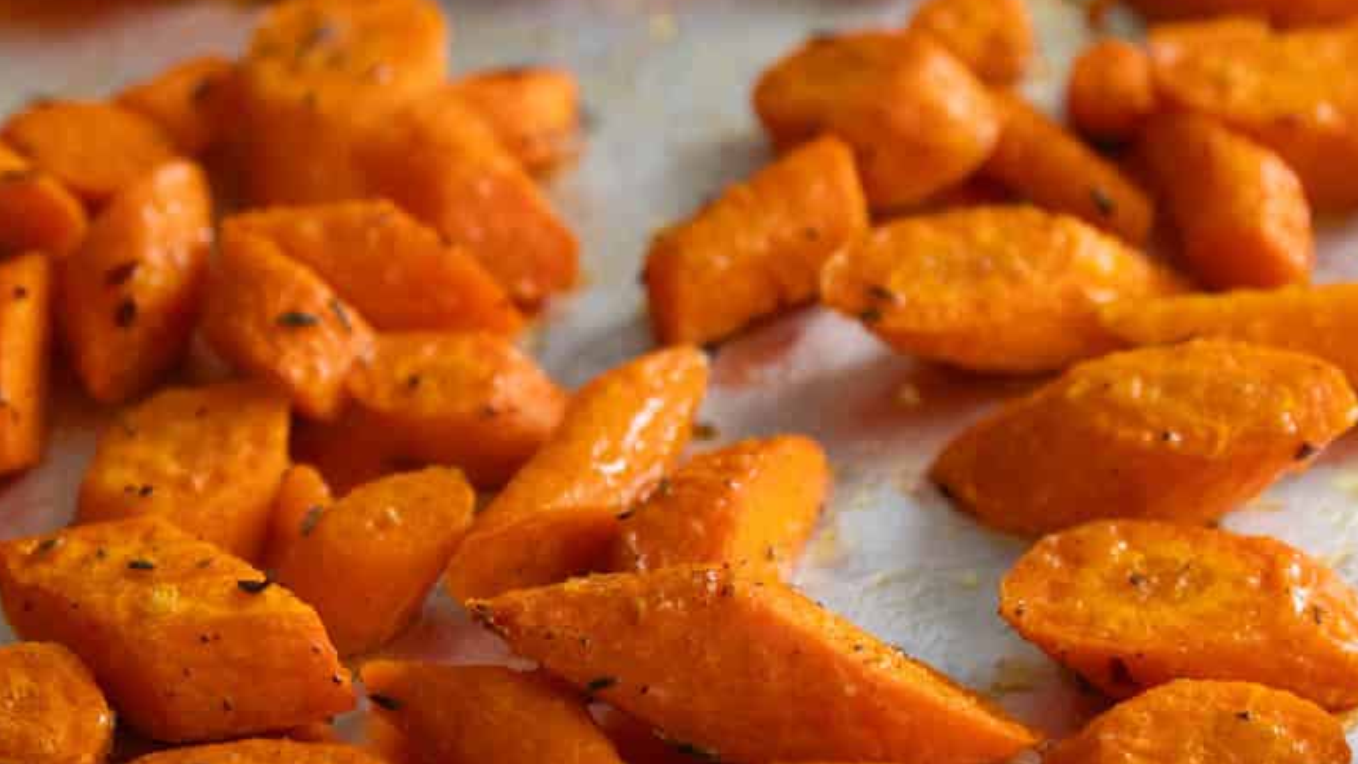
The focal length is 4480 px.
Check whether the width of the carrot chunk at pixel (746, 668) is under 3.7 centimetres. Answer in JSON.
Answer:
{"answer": true}
